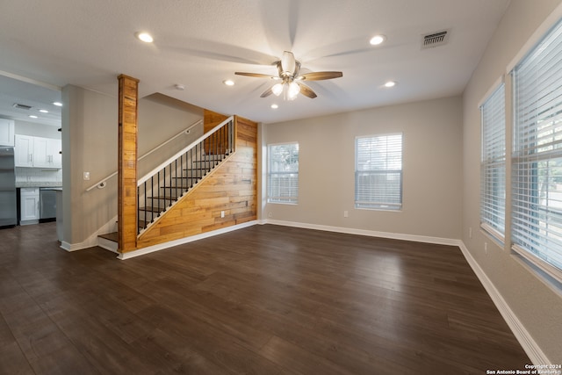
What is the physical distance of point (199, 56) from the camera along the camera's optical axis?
111 inches

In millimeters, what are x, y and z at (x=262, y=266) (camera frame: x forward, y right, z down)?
(3098, -243, 1065)

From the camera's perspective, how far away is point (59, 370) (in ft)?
4.57

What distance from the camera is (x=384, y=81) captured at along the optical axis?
11.4 ft

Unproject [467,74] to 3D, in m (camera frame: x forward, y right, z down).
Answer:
(3.23, 2.62, -1.59)

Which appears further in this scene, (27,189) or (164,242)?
(27,189)

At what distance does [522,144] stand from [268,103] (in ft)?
12.2

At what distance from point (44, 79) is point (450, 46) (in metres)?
5.51

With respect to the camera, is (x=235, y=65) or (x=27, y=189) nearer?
(x=235, y=65)

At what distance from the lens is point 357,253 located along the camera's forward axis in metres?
3.65

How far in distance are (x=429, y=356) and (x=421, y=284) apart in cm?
122

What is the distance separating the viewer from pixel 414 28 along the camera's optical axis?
228 centimetres

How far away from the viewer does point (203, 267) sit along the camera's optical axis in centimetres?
306

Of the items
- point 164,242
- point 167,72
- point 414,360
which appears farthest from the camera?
point 164,242

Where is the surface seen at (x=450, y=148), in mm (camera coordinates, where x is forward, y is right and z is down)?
(4125, 3033, -693)

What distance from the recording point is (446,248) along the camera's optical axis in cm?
388

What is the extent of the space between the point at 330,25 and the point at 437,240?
4.01m

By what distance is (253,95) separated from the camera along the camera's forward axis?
162 inches

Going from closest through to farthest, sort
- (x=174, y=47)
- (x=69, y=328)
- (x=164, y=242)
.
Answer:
(x=69, y=328), (x=174, y=47), (x=164, y=242)

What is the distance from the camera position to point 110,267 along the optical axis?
119 inches

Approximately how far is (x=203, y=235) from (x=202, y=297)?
8.03 feet

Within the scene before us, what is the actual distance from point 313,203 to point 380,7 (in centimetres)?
402

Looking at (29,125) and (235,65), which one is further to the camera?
(29,125)
